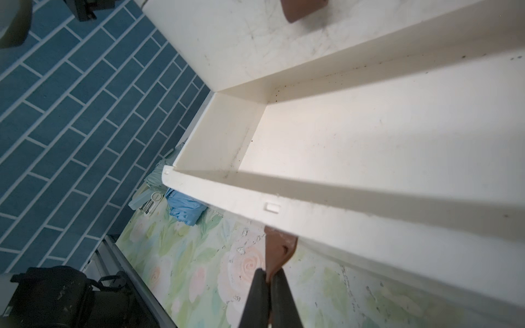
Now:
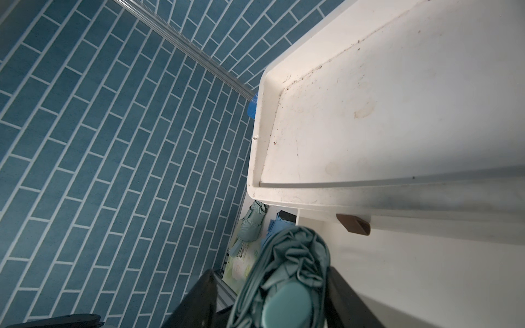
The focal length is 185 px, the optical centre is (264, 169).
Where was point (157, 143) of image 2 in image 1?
[46, 24]
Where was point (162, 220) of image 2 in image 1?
[28, 138]
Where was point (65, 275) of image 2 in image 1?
out of view
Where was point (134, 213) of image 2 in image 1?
out of view
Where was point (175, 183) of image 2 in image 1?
[69, 94]
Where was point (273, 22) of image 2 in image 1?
out of view
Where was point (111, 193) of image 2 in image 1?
out of view
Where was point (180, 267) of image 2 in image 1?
[50, 217]
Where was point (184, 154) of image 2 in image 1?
[94, 61]
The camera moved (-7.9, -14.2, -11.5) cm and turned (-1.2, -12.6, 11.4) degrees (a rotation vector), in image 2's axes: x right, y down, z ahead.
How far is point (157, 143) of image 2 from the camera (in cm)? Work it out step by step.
Same point in image 1: (46, 24)
Lens distortion: small, but non-square pixels can throw off triangulation
Depth ~ 63.9 cm
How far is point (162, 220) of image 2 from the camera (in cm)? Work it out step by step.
Same point in image 1: (28, 138)
Lens distortion: small
Corrected for the turn = (28, 138) rotated by (1.2, 12.6, -11.4) degrees = (111, 175)
Shift in x = 111 - 162 = -51 px
Pixels from centre = 111 - 264 = -153 px
Depth = (focal length * move right - pixels from centre * move ahead) / shift = (185 * (-7.9) - (-153) * (-11.5)) / (-51) = (-1461.5 - 1759.5) / (-51) = -3221 / (-51) = 63.2 cm
